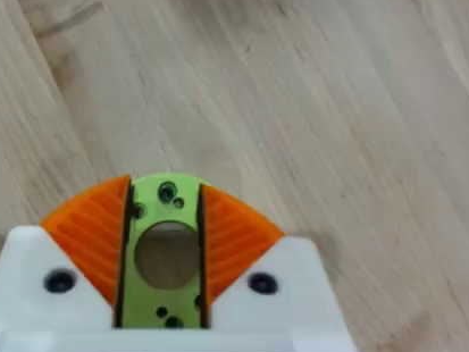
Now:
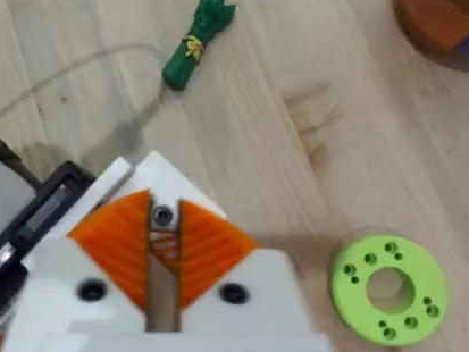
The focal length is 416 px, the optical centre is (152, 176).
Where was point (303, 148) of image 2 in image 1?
[44, 58]
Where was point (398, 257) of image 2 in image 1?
[182, 203]
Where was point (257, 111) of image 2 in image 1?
out of view
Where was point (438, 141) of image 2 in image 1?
[235, 34]
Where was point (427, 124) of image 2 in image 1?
[218, 11]
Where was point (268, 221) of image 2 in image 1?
out of view
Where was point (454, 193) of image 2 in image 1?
[261, 105]
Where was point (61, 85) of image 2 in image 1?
out of view
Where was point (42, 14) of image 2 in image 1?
out of view
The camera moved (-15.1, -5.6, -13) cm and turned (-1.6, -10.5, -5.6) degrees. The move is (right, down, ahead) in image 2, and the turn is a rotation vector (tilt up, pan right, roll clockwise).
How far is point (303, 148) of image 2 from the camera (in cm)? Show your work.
Match in image 1: (44, 58)
Lens distortion: small
With the camera's turn undone = (44, 58) rotated by (1.6, 10.5, 5.6) degrees = (134, 43)
Parallax in x = 134 - 303 = -169 px
Pixels from centre = 134 - 152 = -18 px
Depth = (focal length * move right - pixels from centre * move ahead) / parallax = (416 * (-15.1) - (-18) * (-13)) / (-169) = (-6281.6 - 234) / (-169) = -6515.6 / (-169) = 38.6 cm
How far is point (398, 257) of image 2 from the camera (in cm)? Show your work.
Match in image 1: (182, 203)
Lens distortion: small
With the camera's turn undone = (182, 203) rotated by (1.6, 10.5, 5.6) degrees = (258, 199)
Parallax in x = 258 - 398 = -140 px
Pixels from centre = 258 - 152 = 106 px
Depth = (focal length * move right - pixels from centre * move ahead) / parallax = (416 * (-15.1) - 106 * (-13)) / (-140) = (-6281.6 - (-1378)) / (-140) = -4903.6 / (-140) = 35.0 cm
